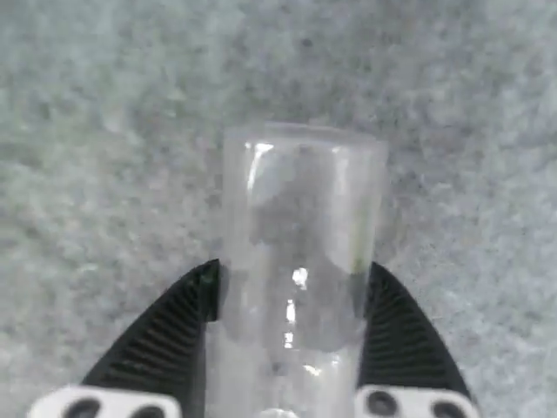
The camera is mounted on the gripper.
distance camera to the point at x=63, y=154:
0.12 m
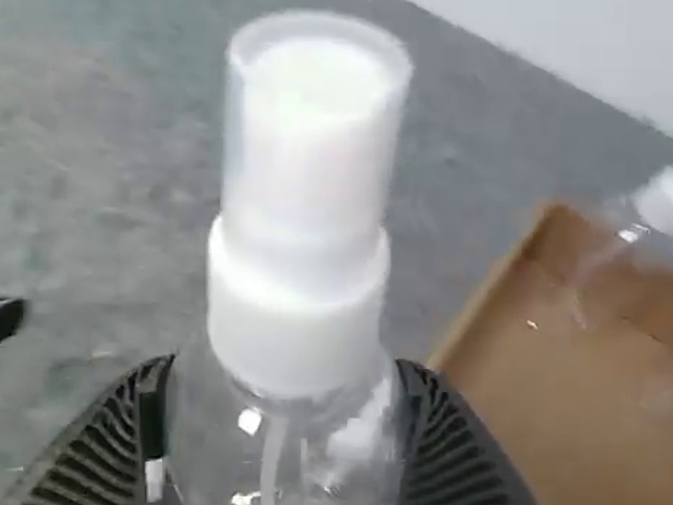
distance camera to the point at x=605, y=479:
0.34 m
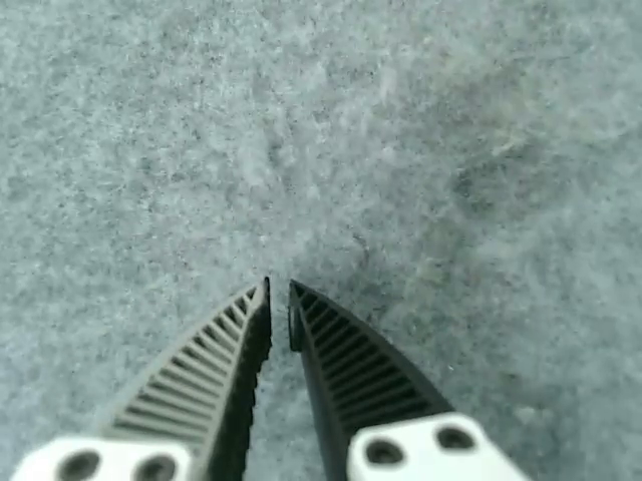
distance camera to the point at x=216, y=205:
0.15 m
